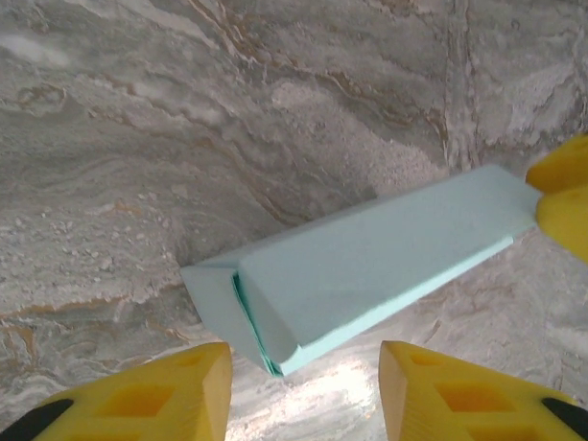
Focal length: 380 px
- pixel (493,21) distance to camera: 38 centimetres
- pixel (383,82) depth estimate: 30 centimetres
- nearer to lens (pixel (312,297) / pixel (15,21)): Pixel (312,297)
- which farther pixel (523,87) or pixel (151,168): Pixel (523,87)
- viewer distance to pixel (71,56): 21 centimetres
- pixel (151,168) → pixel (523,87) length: 38 centimetres
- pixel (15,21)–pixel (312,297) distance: 21 centimetres
